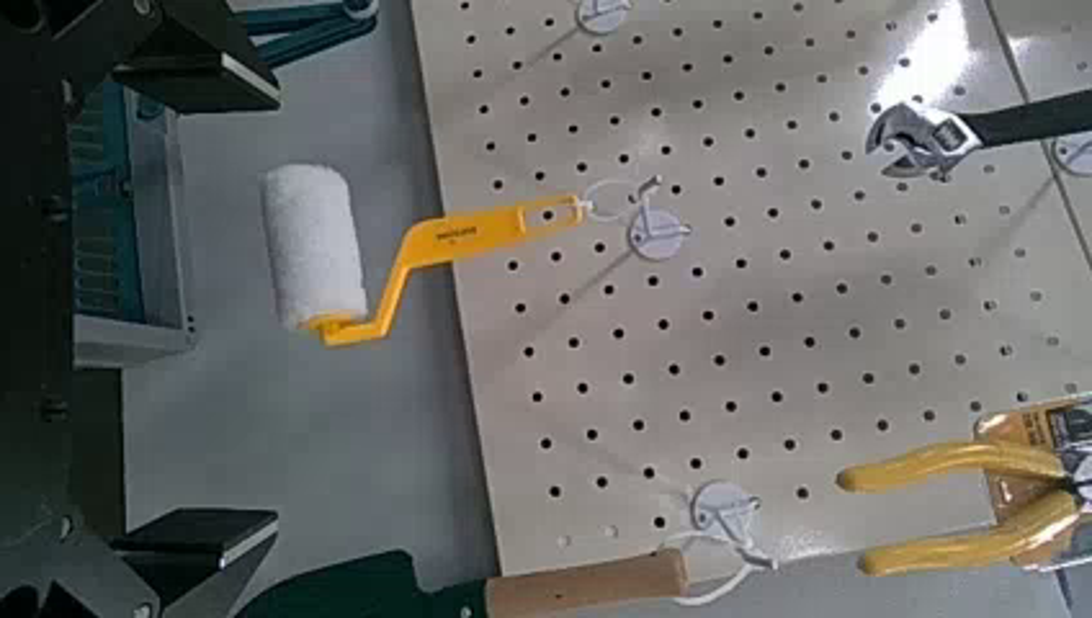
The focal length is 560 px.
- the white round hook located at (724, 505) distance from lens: 33 cm
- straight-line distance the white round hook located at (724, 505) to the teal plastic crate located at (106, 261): 46 cm
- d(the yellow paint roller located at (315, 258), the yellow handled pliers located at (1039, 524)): 35 cm
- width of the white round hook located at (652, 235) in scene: 3 cm
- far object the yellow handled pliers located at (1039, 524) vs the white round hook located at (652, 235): The white round hook
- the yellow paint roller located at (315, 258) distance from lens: 26 cm
